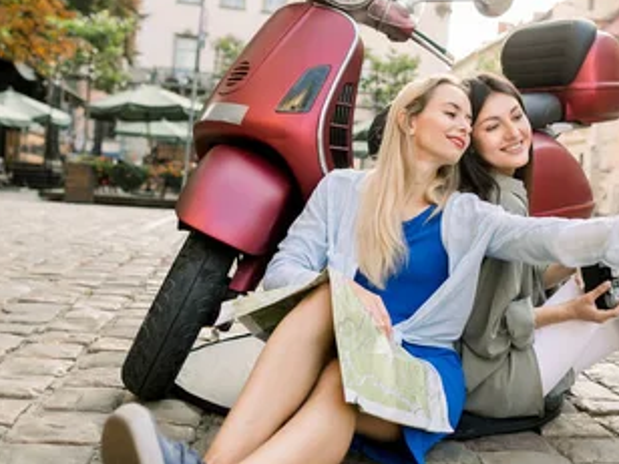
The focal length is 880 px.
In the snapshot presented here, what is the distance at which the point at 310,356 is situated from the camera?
73.0 inches

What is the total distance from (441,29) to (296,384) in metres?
42.5

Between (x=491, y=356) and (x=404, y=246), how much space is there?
1.24 feet

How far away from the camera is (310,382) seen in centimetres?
186

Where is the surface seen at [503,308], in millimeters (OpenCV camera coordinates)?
(497, 196, 2226)

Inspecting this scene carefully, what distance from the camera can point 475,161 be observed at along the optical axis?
7.71ft

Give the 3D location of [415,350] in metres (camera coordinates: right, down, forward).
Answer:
(0.26, 0.29, 2.12)

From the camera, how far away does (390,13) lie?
9.43 ft

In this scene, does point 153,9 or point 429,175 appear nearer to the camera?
point 429,175

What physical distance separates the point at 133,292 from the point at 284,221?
9.44ft

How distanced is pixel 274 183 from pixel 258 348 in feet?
2.40

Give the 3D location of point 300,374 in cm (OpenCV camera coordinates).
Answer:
(-2, 29, 184)

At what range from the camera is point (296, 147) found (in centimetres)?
256

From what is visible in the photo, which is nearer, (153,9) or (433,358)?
(433,358)

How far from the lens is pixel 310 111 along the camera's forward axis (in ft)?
8.56

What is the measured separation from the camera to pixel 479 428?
236 centimetres

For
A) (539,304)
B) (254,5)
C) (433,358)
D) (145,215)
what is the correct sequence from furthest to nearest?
(254,5) → (145,215) → (539,304) → (433,358)

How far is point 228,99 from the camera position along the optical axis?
2.65 metres

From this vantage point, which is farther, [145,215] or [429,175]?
[145,215]

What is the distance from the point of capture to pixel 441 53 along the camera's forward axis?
10.6 ft

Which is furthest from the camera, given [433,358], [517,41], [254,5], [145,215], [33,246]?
[254,5]

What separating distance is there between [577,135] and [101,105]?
99.3ft

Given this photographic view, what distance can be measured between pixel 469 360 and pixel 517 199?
45 centimetres
